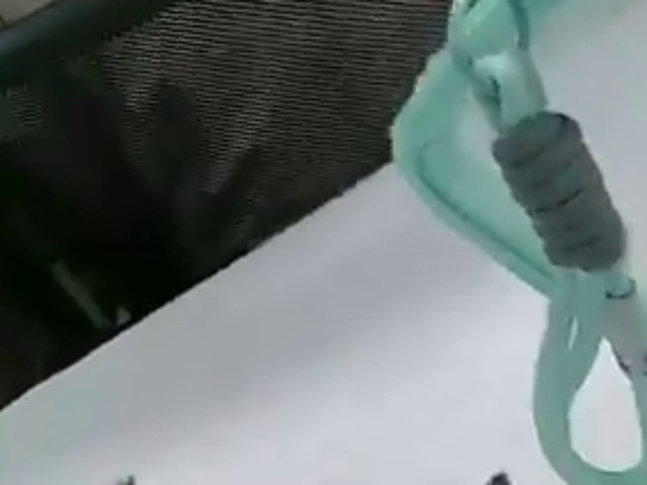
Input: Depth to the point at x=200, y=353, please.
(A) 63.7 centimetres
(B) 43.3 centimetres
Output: (B)
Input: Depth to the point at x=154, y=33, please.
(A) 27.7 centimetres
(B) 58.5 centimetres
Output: (B)
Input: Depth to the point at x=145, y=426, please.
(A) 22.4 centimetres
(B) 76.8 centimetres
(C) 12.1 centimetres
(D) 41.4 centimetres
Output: (D)
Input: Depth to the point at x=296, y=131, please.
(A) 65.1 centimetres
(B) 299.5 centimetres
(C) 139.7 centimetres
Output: (A)
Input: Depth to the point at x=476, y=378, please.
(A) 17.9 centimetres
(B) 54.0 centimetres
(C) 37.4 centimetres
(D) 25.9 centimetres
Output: (C)
